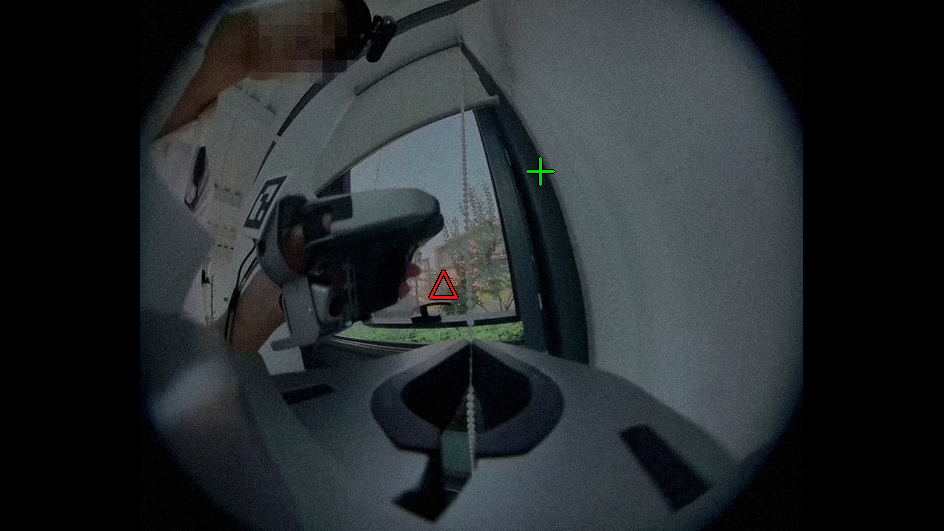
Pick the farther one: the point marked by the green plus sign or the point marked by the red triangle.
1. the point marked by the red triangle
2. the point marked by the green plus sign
1

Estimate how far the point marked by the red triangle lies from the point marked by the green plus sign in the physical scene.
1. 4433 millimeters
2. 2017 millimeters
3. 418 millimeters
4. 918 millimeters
3

